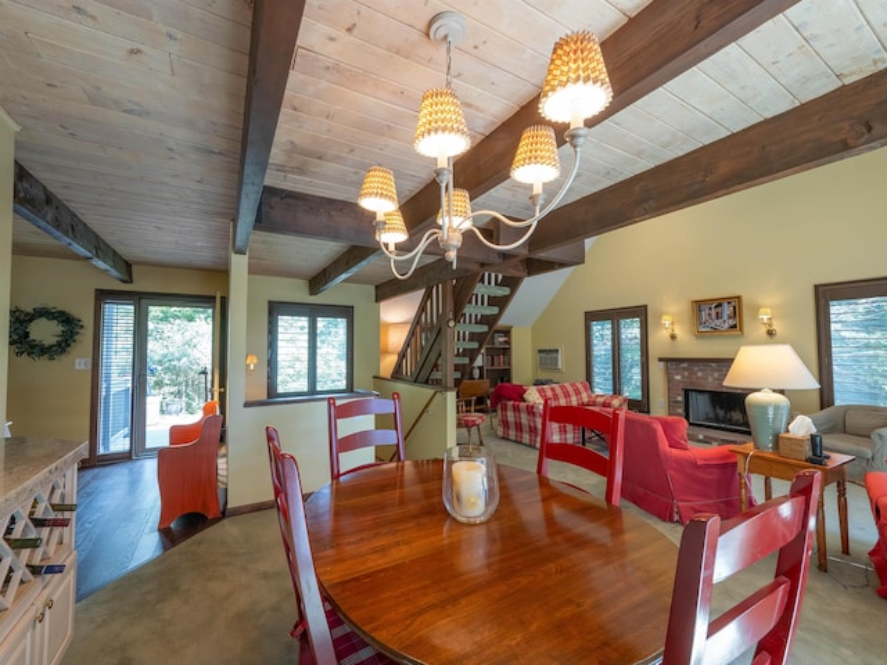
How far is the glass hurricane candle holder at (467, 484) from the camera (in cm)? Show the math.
Edge pixels: (472, 444), (472, 524)
Real size ≈ 25.2 cm
Apparent size = 524 − 444 = 80 px
Focal length ≈ 390 px
Depth = focal length × real size / apparent size = 390 × 25.2 / 80 = 122.8 cm
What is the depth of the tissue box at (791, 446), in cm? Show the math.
Edge pixels: (778, 446), (810, 446)
Real size ≈ 19.7 cm
Apparent size = 810 − 778 = 32 px
Depth = focal length × real size / apparent size = 390 × 19.7 / 32 = 240.1 cm
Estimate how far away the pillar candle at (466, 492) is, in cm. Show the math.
Edge pixels: (468, 460), (469, 517)
Real size ≈ 17.7 cm
Apparent size = √((469 − 468)² + (517 − 460)²) = 57 px
Depth = focal length × real size / apparent size = 390 × 17.7 / 57 = 121.1 cm
